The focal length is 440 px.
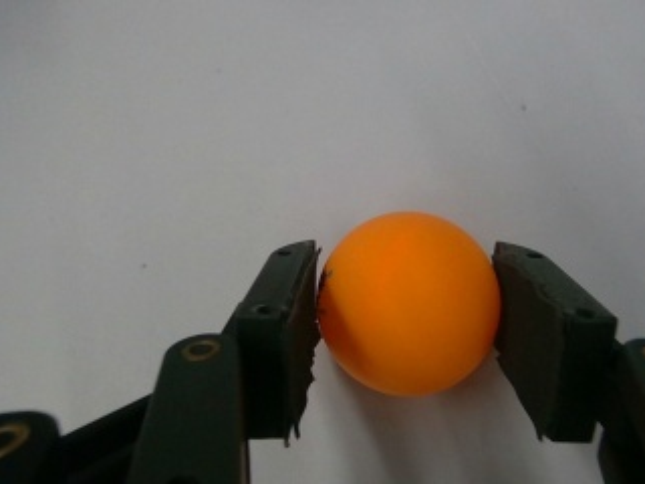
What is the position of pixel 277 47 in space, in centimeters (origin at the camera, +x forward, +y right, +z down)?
(15.2, -1.5, -6.7)

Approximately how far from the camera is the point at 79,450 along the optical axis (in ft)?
0.204

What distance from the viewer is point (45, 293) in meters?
0.136

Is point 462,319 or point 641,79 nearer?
point 462,319

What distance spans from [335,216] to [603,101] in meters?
0.087

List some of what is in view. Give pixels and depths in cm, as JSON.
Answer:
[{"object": "orange ball", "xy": [408, 303], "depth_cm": 7.6}]

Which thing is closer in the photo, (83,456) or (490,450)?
(83,456)

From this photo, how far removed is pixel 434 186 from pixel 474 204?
0.041ft

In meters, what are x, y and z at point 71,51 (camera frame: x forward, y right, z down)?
(0.168, -0.092, -0.070)

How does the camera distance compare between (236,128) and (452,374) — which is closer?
(452,374)

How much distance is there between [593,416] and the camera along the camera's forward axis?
0.223 ft

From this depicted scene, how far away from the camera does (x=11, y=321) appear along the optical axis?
135 mm

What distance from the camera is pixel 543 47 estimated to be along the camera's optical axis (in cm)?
13.3

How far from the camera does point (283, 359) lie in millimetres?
70

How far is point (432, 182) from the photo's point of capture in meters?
0.124

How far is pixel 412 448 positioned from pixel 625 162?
9.7cm

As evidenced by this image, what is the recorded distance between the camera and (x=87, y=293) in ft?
0.437

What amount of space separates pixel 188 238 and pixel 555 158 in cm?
10.9
